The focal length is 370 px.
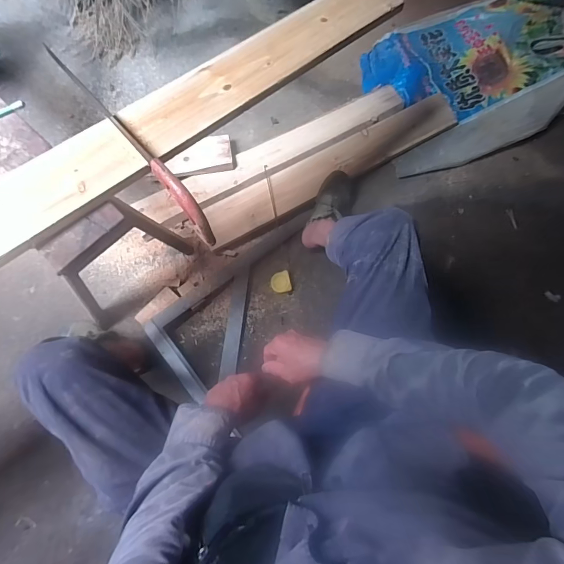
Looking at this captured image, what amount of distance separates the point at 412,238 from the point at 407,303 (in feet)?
0.379

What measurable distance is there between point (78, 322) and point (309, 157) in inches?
32.49

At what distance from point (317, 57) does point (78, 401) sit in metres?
0.728

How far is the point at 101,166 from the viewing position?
23.86 inches

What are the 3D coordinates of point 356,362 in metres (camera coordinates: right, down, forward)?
(0.105, 0.115, 0.525)

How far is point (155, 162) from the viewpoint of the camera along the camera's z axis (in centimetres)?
57.7

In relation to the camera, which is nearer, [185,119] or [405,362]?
[405,362]

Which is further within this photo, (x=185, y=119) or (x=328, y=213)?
(x=328, y=213)

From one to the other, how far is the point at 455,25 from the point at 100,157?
1355mm

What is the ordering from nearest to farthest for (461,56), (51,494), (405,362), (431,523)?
1. (431,523)
2. (405,362)
3. (51,494)
4. (461,56)

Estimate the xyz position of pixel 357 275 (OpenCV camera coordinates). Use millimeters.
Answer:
(127, -11, 625)

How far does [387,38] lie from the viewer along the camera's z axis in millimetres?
1302

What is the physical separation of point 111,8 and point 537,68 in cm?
141.3

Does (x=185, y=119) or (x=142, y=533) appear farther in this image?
(x=185, y=119)

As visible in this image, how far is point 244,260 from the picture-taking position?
3.517ft

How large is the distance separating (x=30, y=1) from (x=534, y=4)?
1.842 metres

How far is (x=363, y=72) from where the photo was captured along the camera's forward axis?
1274 mm

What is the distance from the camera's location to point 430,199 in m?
1.148

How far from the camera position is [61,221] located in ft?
1.902

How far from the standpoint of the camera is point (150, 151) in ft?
2.026

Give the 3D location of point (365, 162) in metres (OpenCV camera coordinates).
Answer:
(0.260, -0.370, 1.149)

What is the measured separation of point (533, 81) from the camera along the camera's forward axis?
47.35 inches

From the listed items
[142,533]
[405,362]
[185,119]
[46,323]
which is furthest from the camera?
[46,323]
